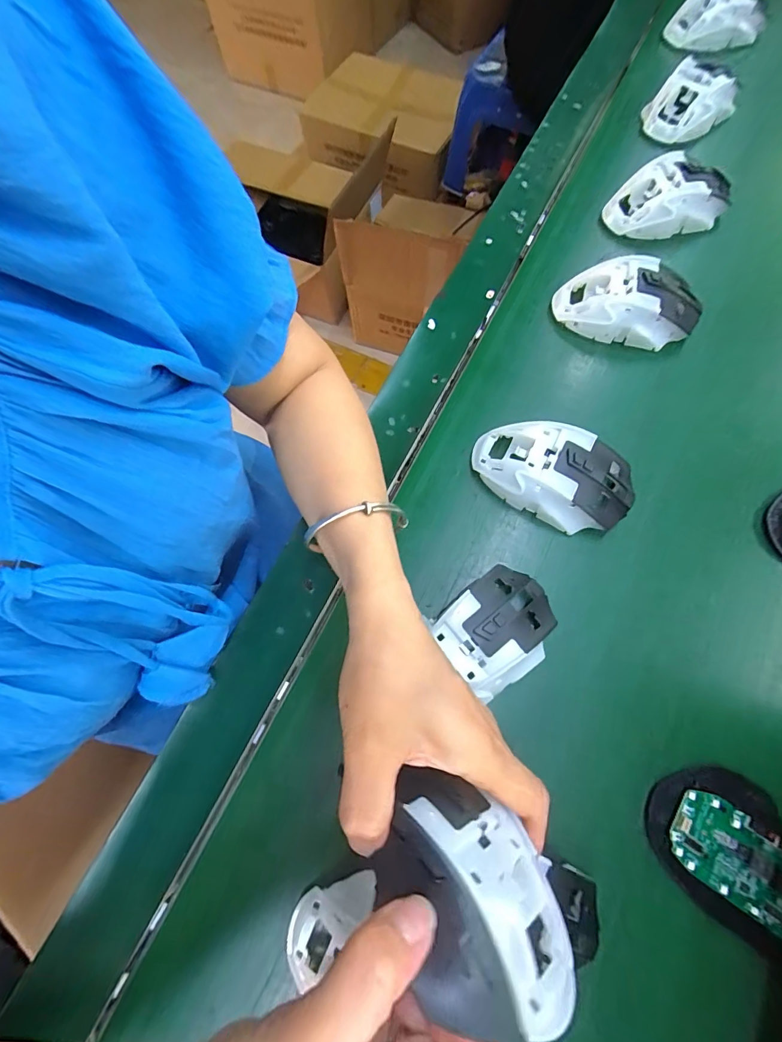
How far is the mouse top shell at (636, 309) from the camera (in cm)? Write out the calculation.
Edges: (556, 290), (701, 314)
Real size ≈ 12.4 cm
Apparent size = √((701 − 556)² + (314 − 290)²) = 147 px
Focal length ≈ 420 px
Depth = focal length × real size ÷ apparent size = 420 × 12.4 ÷ 147 = 35.4 cm
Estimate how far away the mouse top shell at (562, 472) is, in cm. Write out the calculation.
Edges: (479, 437), (628, 512)
Real size ≈ 12.3 cm
Apparent size = √((628 − 479)² + (512 − 437)²) = 167 px
Depth = focal length × real size ÷ apparent size = 420 × 12.3 ÷ 167 = 30.9 cm
